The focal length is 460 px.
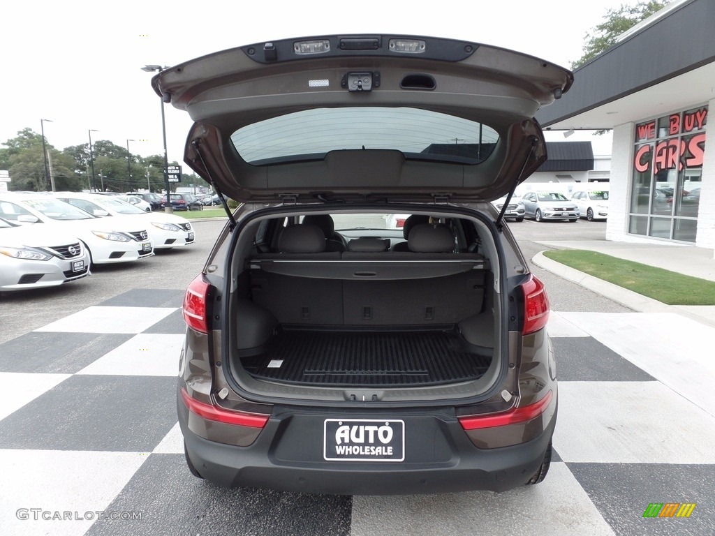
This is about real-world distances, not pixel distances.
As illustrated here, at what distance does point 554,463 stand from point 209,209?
39.2m

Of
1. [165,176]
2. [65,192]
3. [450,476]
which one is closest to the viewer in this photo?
[450,476]

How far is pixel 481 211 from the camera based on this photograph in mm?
2174

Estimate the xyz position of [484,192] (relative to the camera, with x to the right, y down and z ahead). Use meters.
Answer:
(0.63, -0.37, 2.27)

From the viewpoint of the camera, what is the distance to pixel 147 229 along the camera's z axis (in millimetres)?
9266

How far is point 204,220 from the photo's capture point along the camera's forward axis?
901 inches

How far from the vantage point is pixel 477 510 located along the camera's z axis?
215 cm

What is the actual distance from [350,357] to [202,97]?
1.60m

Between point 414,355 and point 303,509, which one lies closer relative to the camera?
point 303,509

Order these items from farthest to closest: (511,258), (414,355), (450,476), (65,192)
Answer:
(65,192), (414,355), (511,258), (450,476)

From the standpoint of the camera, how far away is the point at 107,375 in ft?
12.2

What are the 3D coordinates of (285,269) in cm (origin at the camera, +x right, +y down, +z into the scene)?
(-47, 1, 297)

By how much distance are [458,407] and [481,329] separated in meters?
0.83

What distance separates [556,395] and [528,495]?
0.58m

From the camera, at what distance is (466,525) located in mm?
2051

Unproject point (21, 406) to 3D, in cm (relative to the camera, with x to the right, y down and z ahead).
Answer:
(-235, 97, 321)

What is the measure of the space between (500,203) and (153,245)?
53.0 ft

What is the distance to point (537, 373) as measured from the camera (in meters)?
1.94

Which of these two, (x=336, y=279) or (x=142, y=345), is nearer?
(x=336, y=279)

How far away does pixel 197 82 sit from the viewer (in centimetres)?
166

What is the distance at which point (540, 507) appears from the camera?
218cm

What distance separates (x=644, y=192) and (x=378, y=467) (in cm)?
1368

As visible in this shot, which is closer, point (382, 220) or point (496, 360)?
point (496, 360)
